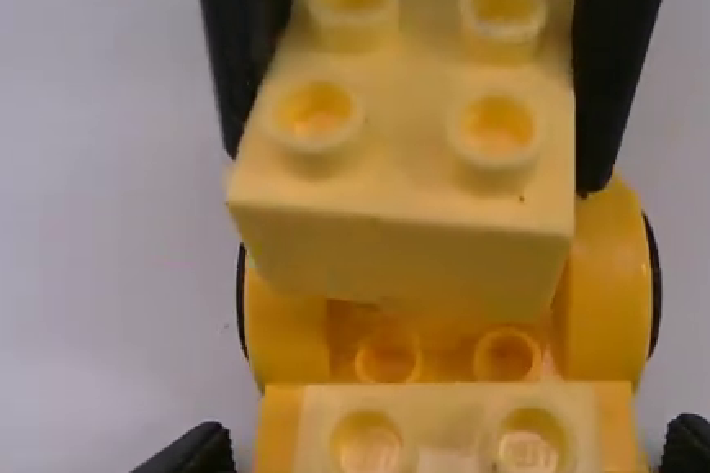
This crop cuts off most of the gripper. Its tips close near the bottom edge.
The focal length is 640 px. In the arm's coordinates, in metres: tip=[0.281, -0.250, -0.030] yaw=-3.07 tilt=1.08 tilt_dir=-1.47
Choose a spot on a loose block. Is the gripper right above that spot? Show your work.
Loose block: pixel (406, 182)
Going straight down, the gripper lands at: (449, 454)
Gap right in the image ~ -0.001 m
Gap up in the image ~ 0.012 m
Image right, in the arm's axes = (cos(yaw), sin(yaw)) = (cos(-3.07), sin(-3.07)) = (-0.997, -0.072)
Image up, in the arm's axes = (-sin(yaw), cos(yaw)) = (0.072, -0.997)
Move = gap right * image right + gap up * image up = -0.001 * (-0.997, -0.072) + 0.012 * (0.072, -0.997) = (0.002, -0.012) m
New position = tip + move = (0.281, -0.250) + (0.002, -0.012) = (0.283, -0.262) m
Length of the move = sqrt(0.002**2 + (-0.012)**2) = 0.012 m
Lined up (within 0.02 m)? 0.012 < 0.02, so yes
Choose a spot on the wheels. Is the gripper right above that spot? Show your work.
Wheels: pixel (614, 288)
Going straight down, the gripper lands at: (449, 454)
Gap right in the image ~ 0.022 m
Gap up in the image ~ 0.012 m
Image right, in the arm's axes = (cos(yaw), sin(yaw)) = (cos(-3.07), sin(-3.07)) = (-0.997, -0.072)
Image up, in the arm's axes = (-sin(yaw), cos(yaw)) = (0.072, -0.997)
Move = gap right * image right + gap up * image up = 0.022 * (-0.997, -0.072) + 0.012 * (0.072, -0.997) = (-0.021, -0.014) m
New position = tip + move = (0.281, -0.250) + (-0.021, -0.014) = (0.260, -0.264) m
Length of the move = sqrt((-0.021)**2 + (-0.014)**2) = 0.025 m
Lined up (within 0.02 m)? 0.025 >= 0.02, so no
